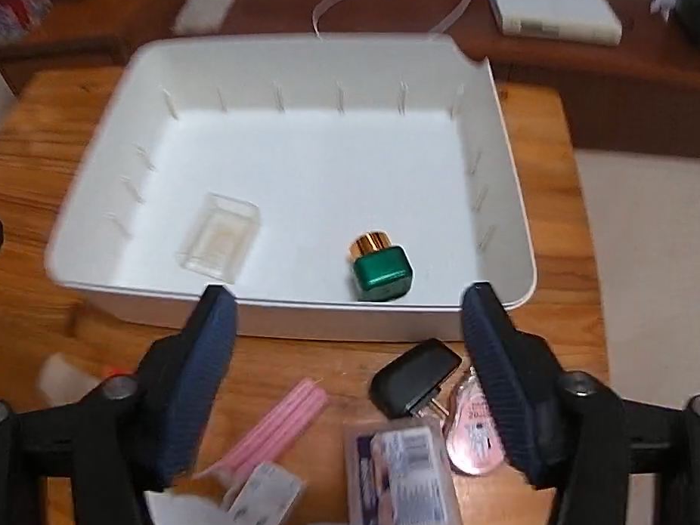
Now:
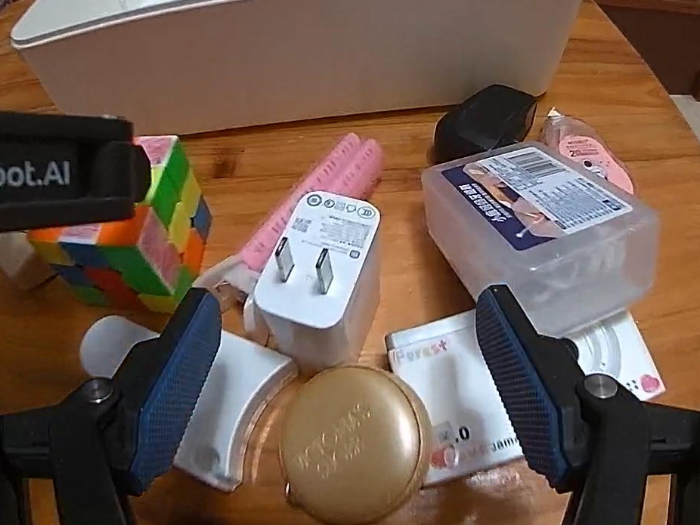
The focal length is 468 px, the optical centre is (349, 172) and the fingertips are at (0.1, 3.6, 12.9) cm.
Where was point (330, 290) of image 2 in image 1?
out of view
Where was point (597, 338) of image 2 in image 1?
out of view
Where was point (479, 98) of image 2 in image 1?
[414, 358]
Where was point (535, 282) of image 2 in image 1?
out of view
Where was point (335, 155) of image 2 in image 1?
[292, 396]
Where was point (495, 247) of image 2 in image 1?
[359, 523]
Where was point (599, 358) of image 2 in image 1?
out of view
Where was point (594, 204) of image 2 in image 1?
[427, 511]
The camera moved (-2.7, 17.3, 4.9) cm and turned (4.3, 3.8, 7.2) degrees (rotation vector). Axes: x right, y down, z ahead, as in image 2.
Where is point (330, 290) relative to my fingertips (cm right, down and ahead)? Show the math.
In image 1: out of view, so can't triangulate
Depth by eye ~ 12.8 cm
Right of the camera = (x - centre x) * depth / focal length = (330 - 349) * 12.8 / 468 = -0.5 cm
Down from the camera = (y - centre y) * depth / focal length = (290 - 172) * 12.8 / 468 = 3.2 cm
Offset = (right, down, depth) - fingertips = (-0.5, 3.2, 12.8) - (0.1, 3.6, 12.9) = (-0.6, -0.4, -0.1) cm
Would closing now pinch that exact spot? yes
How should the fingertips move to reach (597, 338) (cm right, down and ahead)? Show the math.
In image 1: out of view, so can't triangulate
Depth by eye ~ 13.2 cm
Right of the camera ~ 8.2 cm
Down from the camera ~ 5.5 cm
Offset = (right, down, depth) - fingertips = (8.2, 5.5, 13.2) - (0.1, 3.6, 12.9) = (8.1, 1.9, 0.3) cm
Would closing now pinch that exact spot? no
